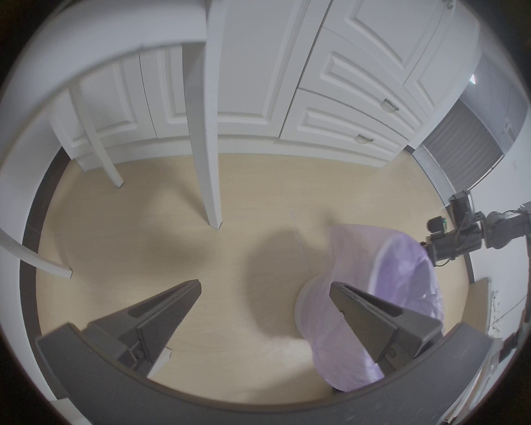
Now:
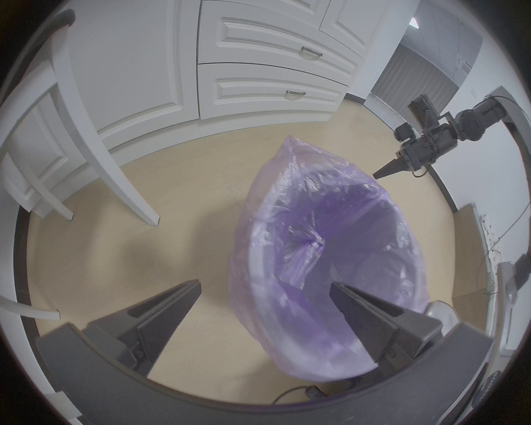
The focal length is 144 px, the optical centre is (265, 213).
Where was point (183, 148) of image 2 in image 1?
[253, 159]
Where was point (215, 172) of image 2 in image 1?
[281, 194]
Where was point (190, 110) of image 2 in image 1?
[274, 127]
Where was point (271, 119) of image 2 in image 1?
[335, 155]
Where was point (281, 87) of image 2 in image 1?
[356, 130]
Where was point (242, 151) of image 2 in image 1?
[307, 180]
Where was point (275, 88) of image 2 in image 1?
[350, 129]
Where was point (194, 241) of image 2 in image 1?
[252, 256]
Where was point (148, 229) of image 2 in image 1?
[207, 230]
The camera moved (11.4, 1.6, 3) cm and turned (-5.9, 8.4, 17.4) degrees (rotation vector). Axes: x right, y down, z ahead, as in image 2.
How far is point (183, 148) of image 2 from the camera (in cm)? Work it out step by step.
Same point in image 1: (253, 159)
Lens distortion: too large to triangulate
Estimated depth ≈ 44.4 cm
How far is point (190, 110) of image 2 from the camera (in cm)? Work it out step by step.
Same point in image 1: (274, 127)
Lens distortion: too large to triangulate
Estimated depth ≈ 36.1 cm
